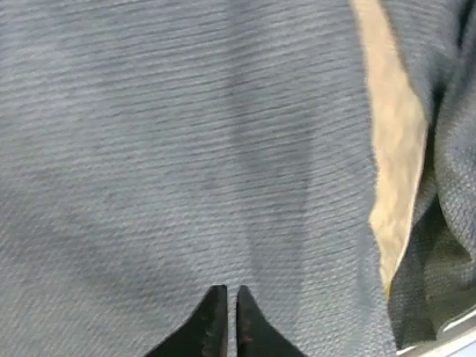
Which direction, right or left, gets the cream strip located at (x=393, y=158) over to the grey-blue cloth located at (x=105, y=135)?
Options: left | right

left

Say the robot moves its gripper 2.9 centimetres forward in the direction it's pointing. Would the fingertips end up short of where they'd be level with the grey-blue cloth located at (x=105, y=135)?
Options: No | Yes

Yes

